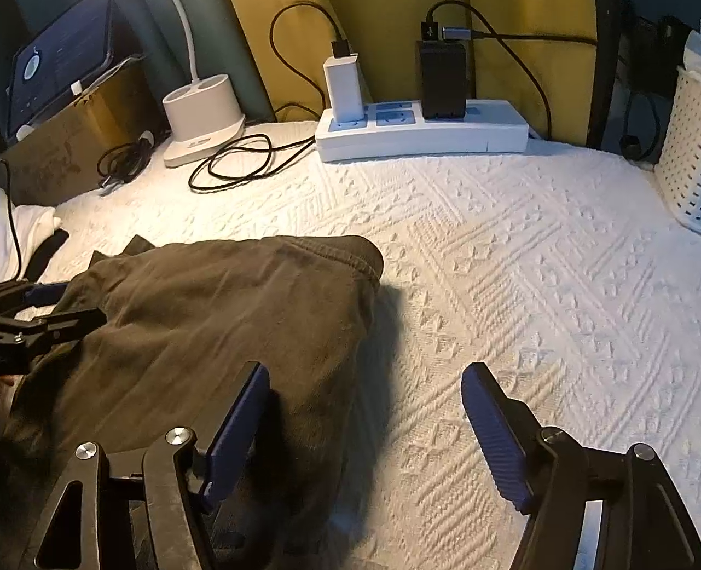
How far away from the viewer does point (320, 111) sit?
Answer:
34.1 cm
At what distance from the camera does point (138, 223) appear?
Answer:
27.7 cm
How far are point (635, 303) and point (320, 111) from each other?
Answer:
34.7 cm
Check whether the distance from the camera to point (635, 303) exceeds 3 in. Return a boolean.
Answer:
True
